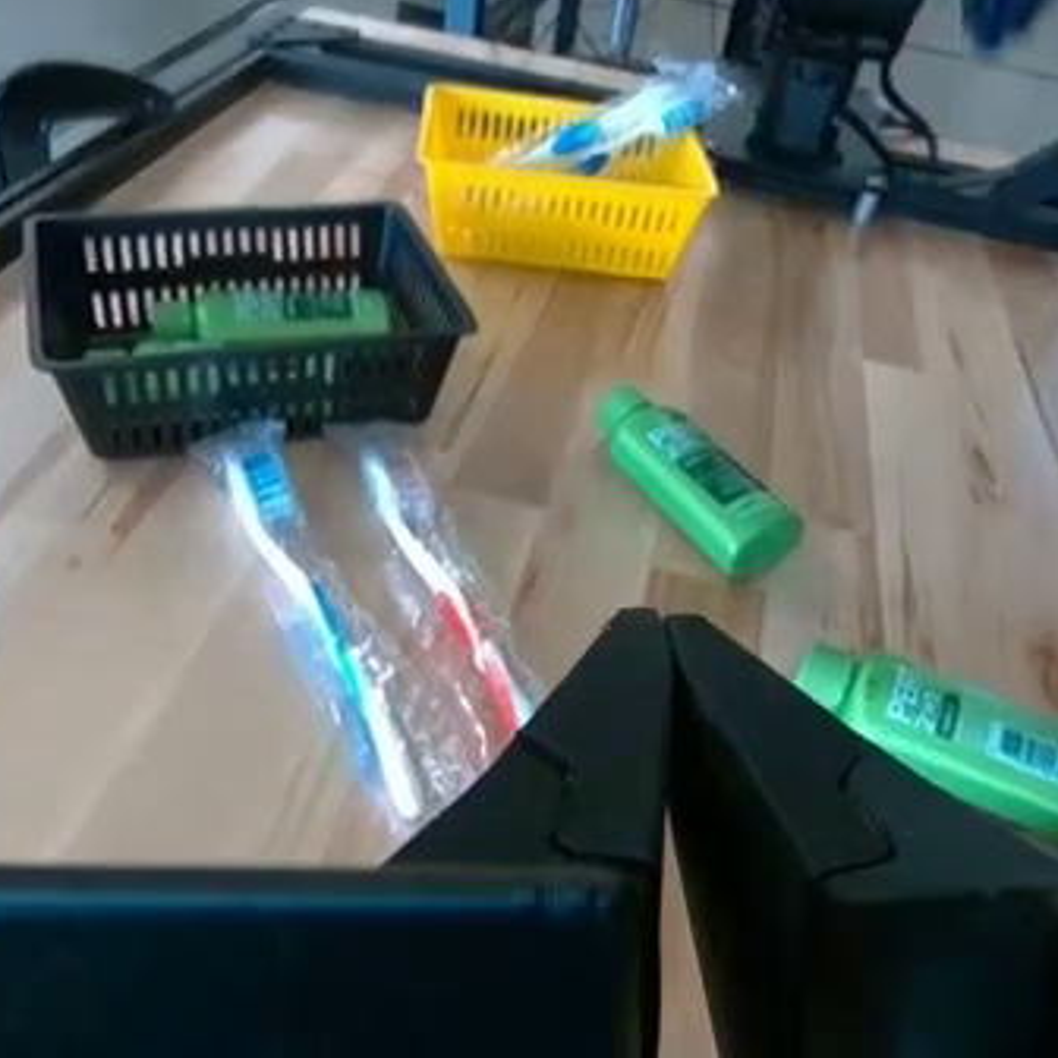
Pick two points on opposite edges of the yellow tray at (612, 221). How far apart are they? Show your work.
True size ≈ 14.4 cm
Opposite edges: (425, 167), (709, 201)
Apparent size = √((709 - 425)² + (201 - 167)²) = 286 px
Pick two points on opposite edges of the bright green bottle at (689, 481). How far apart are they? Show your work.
True size ≈ 3.2 cm
Opposite edges: (661, 510), (719, 452)
Apparent size = √((719 - 661)² + (510 - 452)²) = 82 px
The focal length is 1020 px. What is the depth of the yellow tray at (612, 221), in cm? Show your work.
Depth = focal length · true size / apparent size = 1020 · 14.4 / 286 = 51.4 cm
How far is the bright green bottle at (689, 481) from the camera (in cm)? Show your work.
Depth = focal length · true size / apparent size = 1020 · 3.2 / 82 = 39.8 cm
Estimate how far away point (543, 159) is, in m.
0.56
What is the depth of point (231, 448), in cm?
37.8
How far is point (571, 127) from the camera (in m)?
0.56
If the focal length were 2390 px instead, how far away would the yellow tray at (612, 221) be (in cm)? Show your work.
Depth = focal length · true size / apparent size = 2390 · 14.4 / 286 = 120.3 cm
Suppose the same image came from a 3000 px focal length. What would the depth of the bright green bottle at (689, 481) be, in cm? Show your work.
Depth = focal length · true size / apparent size = 3000 · 3.2 / 82 = 117.1 cm
